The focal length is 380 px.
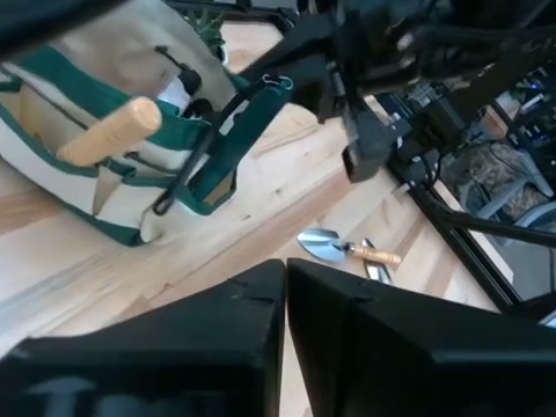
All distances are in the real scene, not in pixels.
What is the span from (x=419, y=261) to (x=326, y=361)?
60.2 centimetres

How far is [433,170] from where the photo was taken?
74.2cm

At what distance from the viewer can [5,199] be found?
0.271 m

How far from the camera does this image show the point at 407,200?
721mm

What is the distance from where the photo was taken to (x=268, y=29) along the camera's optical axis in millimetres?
732

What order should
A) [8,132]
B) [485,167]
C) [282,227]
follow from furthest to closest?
[485,167], [282,227], [8,132]

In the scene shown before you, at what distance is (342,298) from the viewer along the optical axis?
0.067 meters

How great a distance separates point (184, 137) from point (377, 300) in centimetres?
19.7

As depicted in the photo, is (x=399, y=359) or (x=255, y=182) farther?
(x=255, y=182)

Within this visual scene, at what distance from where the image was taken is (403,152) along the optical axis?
2.387 ft

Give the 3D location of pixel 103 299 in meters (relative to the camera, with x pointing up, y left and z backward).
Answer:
(-0.071, 0.136, -0.282)

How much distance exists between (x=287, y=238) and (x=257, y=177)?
86 mm

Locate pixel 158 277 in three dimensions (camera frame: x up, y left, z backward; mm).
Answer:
(-60, 105, -321)

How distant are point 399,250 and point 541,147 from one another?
2042 millimetres

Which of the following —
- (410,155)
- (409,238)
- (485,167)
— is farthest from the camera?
(485,167)

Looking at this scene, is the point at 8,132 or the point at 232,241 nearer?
the point at 8,132

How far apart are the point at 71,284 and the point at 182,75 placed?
181mm

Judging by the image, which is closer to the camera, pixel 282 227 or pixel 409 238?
pixel 282 227

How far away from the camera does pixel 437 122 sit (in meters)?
0.681

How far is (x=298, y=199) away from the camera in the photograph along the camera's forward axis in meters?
0.507

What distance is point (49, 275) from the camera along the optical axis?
26.6 centimetres

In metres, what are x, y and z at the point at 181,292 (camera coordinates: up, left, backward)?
(-0.074, 0.086, -0.327)

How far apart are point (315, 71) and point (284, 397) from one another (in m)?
0.278
